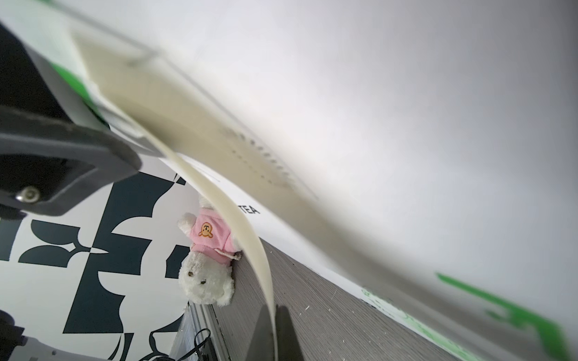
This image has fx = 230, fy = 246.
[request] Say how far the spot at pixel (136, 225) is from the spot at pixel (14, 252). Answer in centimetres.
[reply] 24.6
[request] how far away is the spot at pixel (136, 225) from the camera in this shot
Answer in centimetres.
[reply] 62.2
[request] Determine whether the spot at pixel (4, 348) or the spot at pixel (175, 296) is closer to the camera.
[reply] spot at pixel (4, 348)
